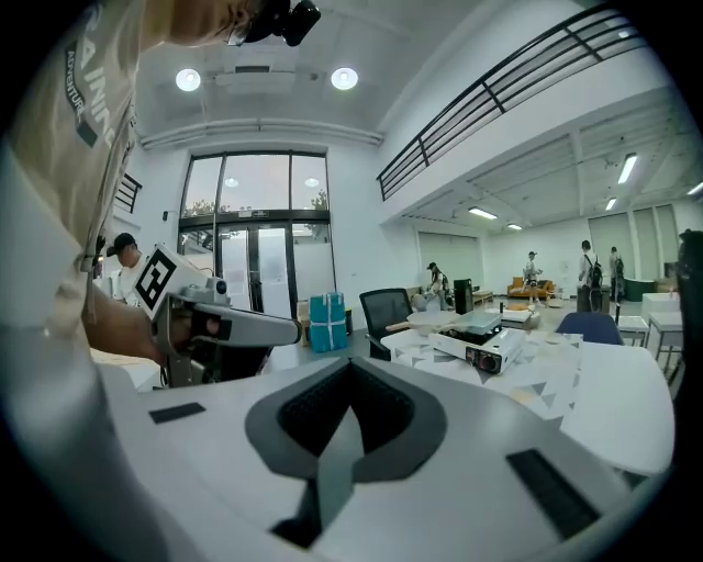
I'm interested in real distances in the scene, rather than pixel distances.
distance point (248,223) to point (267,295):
63.9 in.
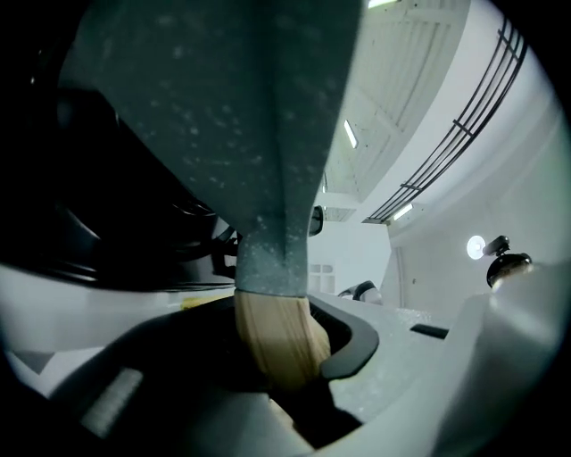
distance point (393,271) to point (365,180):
154.6 in.
